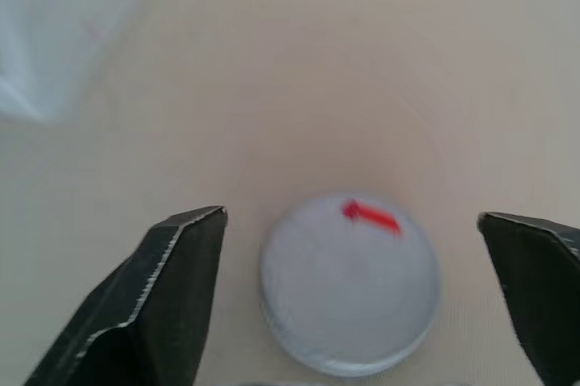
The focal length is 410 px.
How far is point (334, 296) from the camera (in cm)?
11.3
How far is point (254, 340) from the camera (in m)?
0.106
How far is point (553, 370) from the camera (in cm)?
7.4
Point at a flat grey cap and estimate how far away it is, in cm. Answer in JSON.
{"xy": [350, 282], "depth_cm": 11.5}
